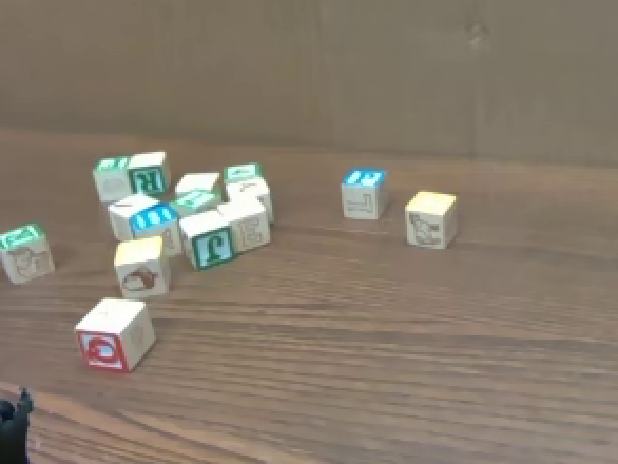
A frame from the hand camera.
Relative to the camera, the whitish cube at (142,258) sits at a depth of 18 inches.
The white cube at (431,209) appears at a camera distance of 19 inches.
